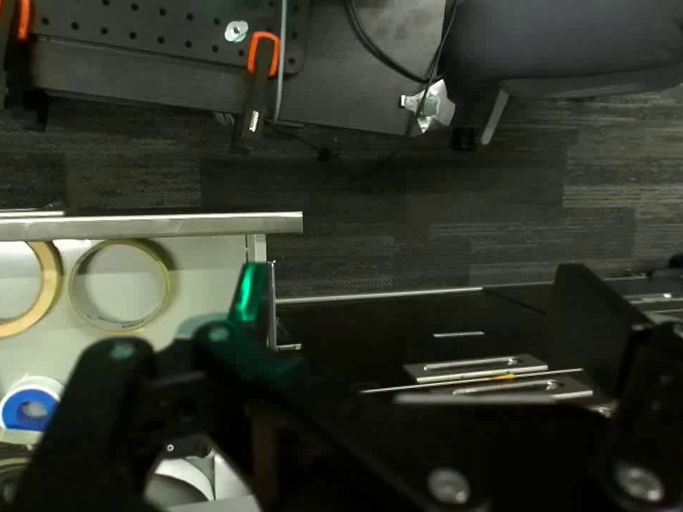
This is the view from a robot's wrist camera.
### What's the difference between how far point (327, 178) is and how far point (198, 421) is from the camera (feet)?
About 4.2 ft.

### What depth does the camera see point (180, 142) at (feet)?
About 4.3 ft.

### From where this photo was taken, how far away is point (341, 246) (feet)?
About 4.7 ft.

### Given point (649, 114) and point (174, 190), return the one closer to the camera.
Point (174, 190).

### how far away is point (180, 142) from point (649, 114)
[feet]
About 4.6 ft.

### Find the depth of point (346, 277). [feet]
About 4.8 ft.

